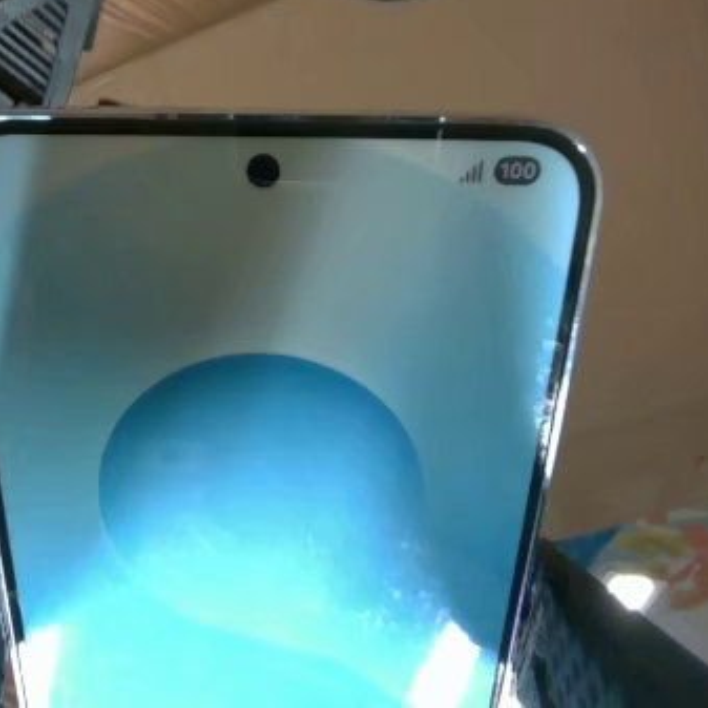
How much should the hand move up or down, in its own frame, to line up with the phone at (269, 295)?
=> Up: 0.042m
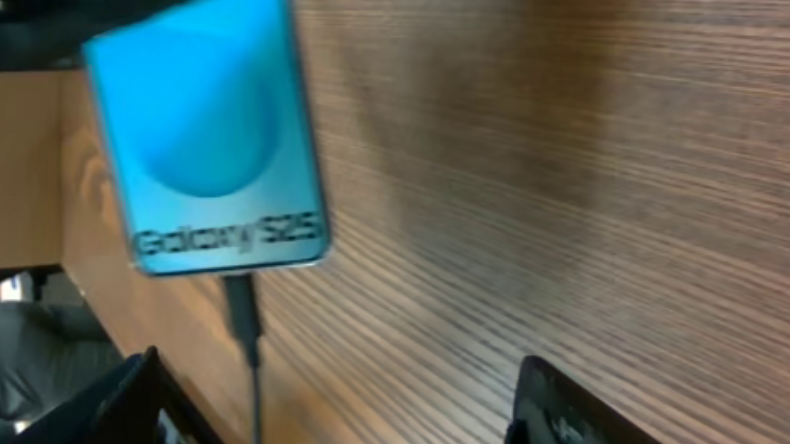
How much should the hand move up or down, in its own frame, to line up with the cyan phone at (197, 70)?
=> Up: 0.031m
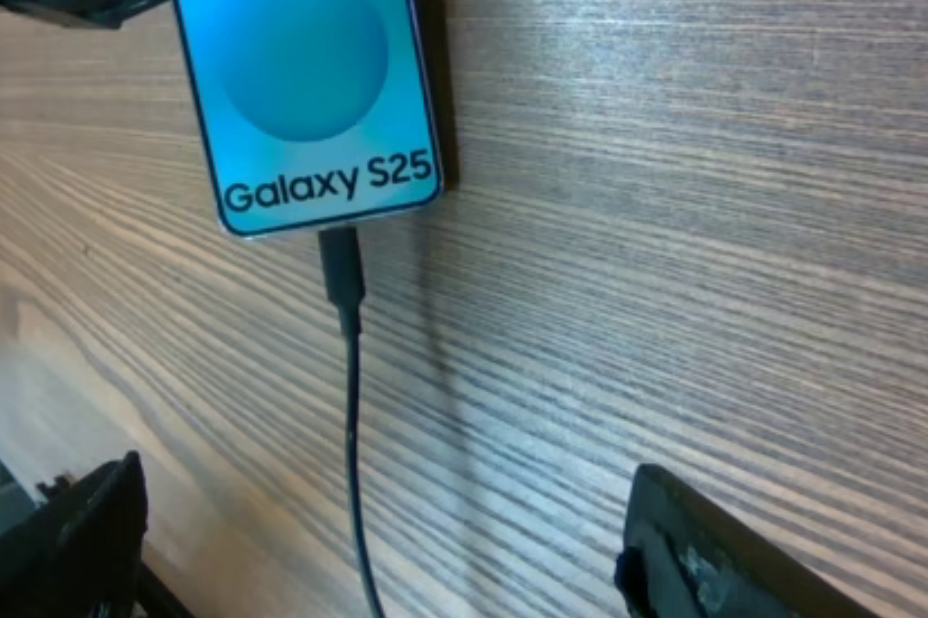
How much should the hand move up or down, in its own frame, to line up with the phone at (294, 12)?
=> Up: 0.041m
